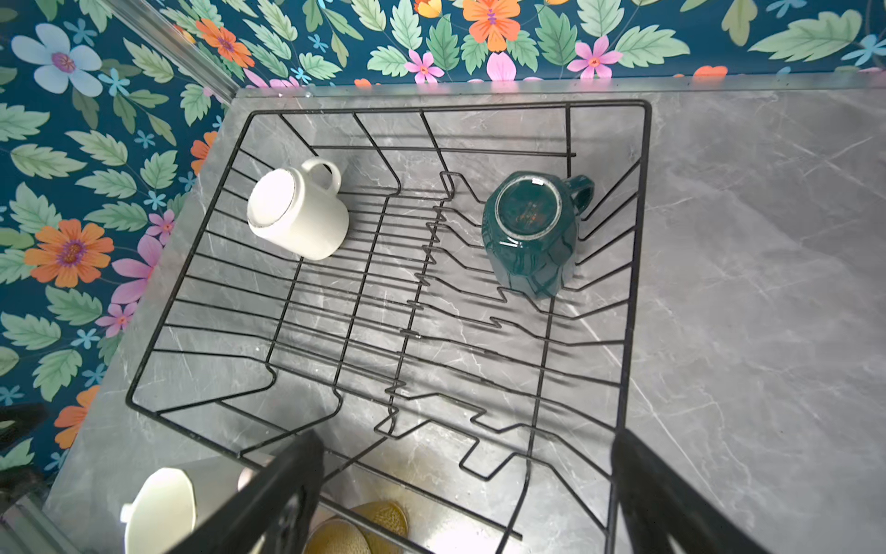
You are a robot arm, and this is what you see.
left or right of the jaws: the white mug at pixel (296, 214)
left
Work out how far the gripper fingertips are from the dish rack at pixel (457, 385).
9.7 inches
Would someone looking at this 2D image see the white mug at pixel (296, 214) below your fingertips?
no
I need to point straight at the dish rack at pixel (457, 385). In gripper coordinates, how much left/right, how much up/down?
left: 0.1 inches, down: 6.5 inches
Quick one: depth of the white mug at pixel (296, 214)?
13.2 inches
